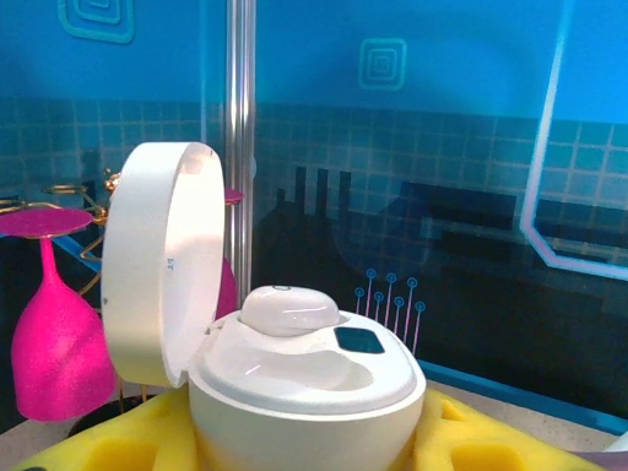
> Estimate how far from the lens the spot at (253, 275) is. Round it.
38 in
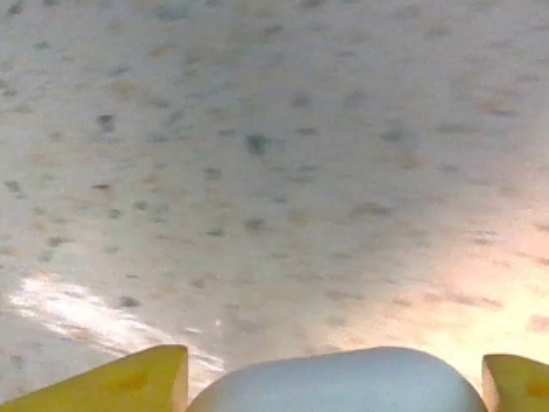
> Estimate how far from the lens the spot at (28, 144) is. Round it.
5 in
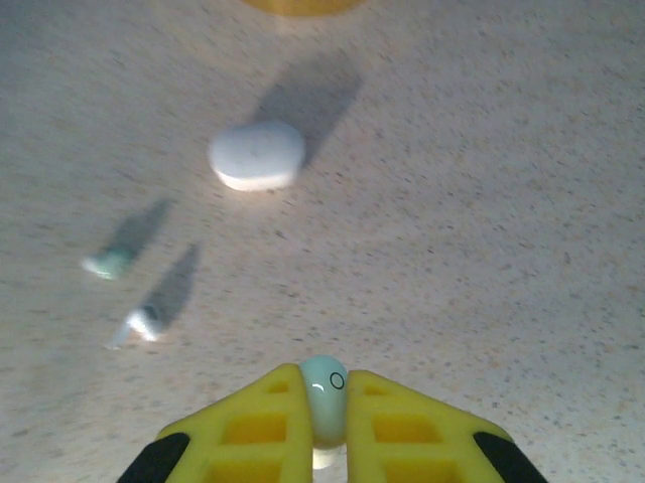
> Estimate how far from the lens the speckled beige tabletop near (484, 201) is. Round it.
11 in
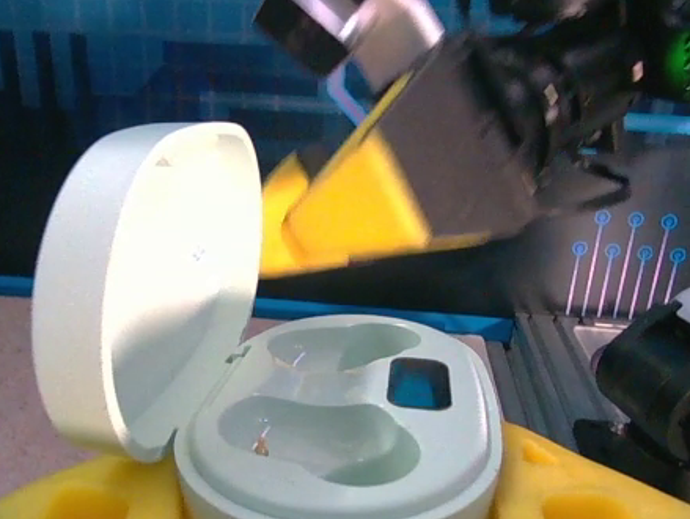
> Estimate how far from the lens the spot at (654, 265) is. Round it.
28 in
